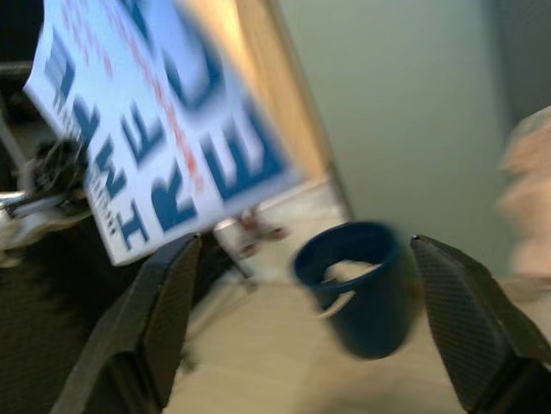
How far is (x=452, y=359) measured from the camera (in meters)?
0.084

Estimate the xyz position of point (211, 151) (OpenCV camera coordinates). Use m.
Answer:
(-0.036, -0.029, 0.194)

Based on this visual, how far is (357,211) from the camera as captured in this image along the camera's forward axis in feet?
3.253

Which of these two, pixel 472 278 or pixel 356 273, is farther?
pixel 356 273

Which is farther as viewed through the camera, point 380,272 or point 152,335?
point 380,272

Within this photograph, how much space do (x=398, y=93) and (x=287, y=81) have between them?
0.708 m

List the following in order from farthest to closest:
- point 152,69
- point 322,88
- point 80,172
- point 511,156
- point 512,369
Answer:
point 322,88, point 511,156, point 80,172, point 152,69, point 512,369

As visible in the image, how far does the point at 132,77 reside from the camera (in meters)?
0.223

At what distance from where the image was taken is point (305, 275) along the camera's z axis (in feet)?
3.254

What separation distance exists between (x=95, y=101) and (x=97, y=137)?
0.092 ft

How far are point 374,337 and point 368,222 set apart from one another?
0.307m

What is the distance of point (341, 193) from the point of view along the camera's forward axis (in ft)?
3.236

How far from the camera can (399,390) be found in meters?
0.888

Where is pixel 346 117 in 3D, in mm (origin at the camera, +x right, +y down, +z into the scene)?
(179, -215, 877)

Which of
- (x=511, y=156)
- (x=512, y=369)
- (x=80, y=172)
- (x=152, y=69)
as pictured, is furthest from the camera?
(x=511, y=156)

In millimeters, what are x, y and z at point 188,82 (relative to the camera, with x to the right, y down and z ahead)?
(-49, -67, 193)

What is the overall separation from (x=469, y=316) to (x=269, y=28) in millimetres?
194

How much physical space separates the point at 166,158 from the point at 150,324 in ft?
0.549

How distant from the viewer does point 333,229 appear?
3.395ft

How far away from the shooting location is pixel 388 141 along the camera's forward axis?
85.8 cm

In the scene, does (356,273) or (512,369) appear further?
(356,273)

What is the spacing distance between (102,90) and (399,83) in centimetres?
71.6

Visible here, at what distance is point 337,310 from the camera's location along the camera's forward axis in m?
0.840
